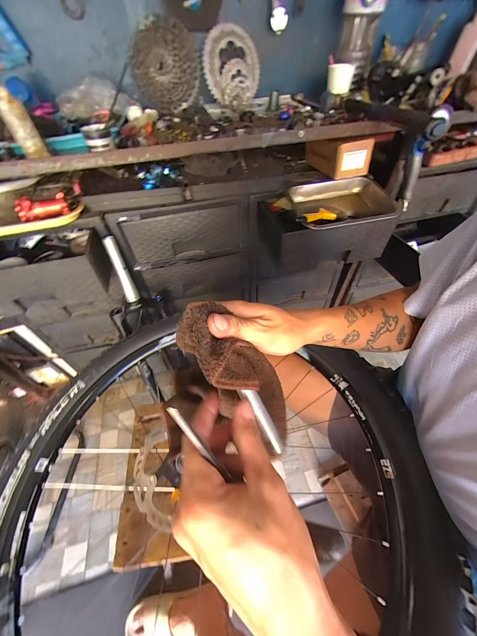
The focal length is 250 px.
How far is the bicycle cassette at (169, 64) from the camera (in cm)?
64.1
